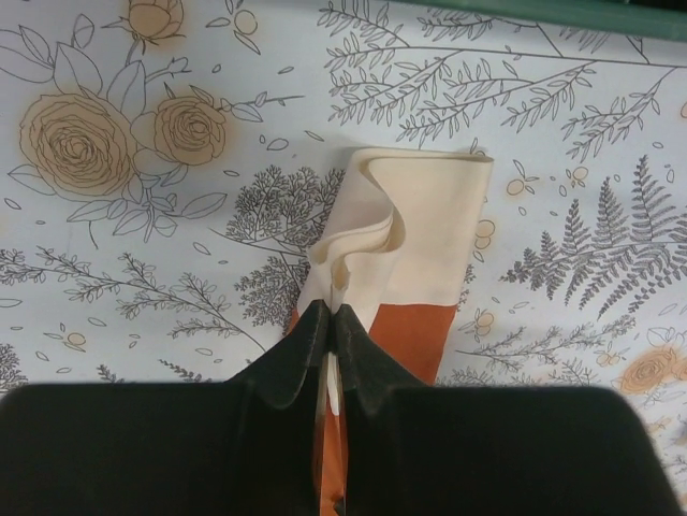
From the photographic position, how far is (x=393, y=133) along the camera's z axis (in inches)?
6.90

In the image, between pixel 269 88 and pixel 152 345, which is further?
pixel 152 345

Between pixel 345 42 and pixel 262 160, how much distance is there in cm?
5.4

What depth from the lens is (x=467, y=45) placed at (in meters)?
0.163

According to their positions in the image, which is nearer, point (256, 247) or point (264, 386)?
point (264, 386)

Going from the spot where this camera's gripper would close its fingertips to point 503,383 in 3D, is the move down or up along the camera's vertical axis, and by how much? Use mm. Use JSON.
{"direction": "down", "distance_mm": 60}

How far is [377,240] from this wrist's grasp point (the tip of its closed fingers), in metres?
0.040

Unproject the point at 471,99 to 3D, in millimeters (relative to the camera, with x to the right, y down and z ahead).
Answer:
(57, -67, 174)

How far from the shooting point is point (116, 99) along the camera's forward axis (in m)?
0.150

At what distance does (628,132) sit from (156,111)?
0.208 metres

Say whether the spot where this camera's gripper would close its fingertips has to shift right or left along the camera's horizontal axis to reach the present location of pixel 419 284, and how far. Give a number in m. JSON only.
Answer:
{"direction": "right", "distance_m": 0.044}

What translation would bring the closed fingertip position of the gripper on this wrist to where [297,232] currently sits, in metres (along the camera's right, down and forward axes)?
(-0.015, -0.031, 0.041)

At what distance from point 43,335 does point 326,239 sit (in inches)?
5.59

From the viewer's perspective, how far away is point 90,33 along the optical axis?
0.457 feet

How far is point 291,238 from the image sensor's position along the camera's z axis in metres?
0.191

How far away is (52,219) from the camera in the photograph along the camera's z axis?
0.167 meters

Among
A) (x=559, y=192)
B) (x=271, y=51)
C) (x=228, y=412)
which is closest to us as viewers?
(x=228, y=412)

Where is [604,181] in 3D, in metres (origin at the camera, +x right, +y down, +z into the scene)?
(0.134, -0.040, 0.206)

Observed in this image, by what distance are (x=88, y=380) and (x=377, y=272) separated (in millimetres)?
156

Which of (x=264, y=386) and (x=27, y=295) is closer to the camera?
(x=264, y=386)

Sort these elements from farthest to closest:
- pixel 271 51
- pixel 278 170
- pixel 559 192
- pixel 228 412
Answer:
pixel 559 192 > pixel 278 170 > pixel 271 51 > pixel 228 412

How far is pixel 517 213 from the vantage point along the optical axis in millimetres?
207

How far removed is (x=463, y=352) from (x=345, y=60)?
0.570ft

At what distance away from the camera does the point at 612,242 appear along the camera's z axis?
22.8 centimetres

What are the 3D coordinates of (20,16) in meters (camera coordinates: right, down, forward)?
(-0.101, -0.079, 0.134)

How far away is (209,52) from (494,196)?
0.451 feet

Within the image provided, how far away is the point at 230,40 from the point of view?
0.148m
